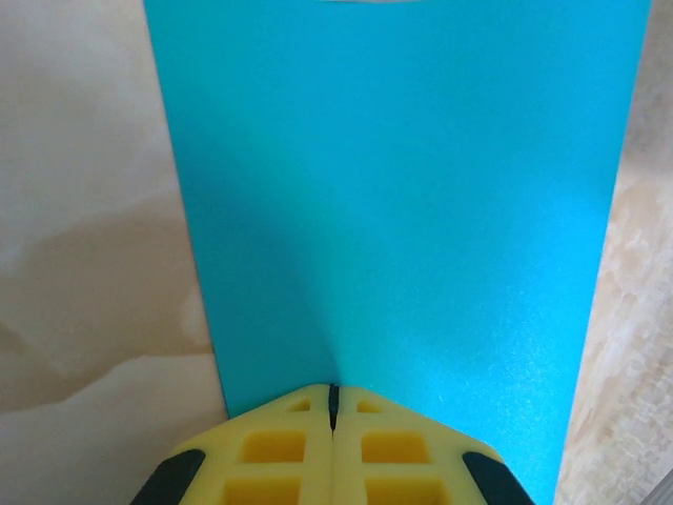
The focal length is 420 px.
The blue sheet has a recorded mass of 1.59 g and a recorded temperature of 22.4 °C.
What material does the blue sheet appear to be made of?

The blue sheet appears to be made of paper or thin card.

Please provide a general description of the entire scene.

A bright blue, flat sheet lies on a surface, with crumpled brownish material to its left and a mottled beige surface to its right. The tips of a yellow gripper with dark edges are visible at the bottom of the photo, positioned over the sheet.

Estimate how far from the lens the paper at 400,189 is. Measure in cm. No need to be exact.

9 cm

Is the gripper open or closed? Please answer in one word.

Closed

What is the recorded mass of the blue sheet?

1.59 g

